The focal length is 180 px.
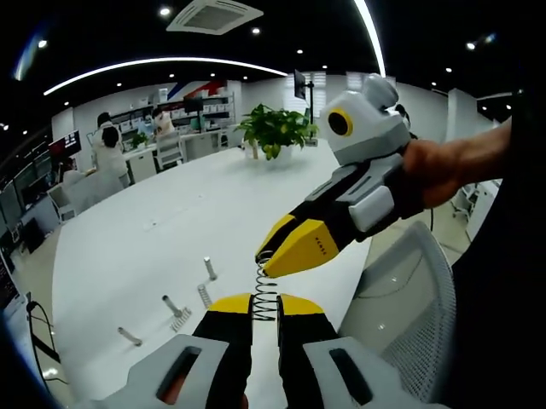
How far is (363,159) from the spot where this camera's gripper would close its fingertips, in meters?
0.138

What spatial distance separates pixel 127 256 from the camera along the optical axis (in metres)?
0.377

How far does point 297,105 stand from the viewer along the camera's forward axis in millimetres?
5468

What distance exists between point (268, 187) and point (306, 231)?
61.2 centimetres

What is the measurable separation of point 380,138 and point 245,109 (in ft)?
26.020

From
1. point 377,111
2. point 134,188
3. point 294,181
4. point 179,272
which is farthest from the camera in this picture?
point 134,188

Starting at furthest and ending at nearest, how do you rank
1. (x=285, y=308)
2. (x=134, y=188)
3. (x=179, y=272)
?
(x=134, y=188), (x=179, y=272), (x=285, y=308)

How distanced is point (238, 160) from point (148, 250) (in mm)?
824

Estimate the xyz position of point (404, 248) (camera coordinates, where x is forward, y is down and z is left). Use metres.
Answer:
(0.249, 0.063, -0.242)

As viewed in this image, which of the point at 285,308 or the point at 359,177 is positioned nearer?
the point at 285,308

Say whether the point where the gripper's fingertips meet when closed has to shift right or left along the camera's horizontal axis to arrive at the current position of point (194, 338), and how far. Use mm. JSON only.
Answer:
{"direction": "left", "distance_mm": 32}

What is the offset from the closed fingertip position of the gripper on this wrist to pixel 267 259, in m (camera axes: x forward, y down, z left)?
(0.014, -0.024, 0.004)

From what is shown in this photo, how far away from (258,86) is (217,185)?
7.156m

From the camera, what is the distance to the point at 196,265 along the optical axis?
369mm

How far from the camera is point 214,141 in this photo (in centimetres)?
307.9

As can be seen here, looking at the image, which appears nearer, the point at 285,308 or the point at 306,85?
the point at 285,308

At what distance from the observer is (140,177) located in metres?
2.301

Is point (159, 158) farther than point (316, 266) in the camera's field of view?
Yes

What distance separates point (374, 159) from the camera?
0.427 feet

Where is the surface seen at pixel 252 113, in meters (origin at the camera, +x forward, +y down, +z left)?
(0.825, -0.509, 0.081)

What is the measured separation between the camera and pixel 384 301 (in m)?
0.235

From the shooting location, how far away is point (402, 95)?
3.162 metres

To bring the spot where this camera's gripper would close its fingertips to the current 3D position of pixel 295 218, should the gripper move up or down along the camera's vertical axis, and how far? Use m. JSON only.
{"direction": "up", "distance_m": 0.054}

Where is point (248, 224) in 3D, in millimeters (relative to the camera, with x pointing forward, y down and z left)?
(500, 33, 56)

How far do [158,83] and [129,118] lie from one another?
1611 millimetres

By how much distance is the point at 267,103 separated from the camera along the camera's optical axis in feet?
19.794

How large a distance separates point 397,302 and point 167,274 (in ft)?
1.482
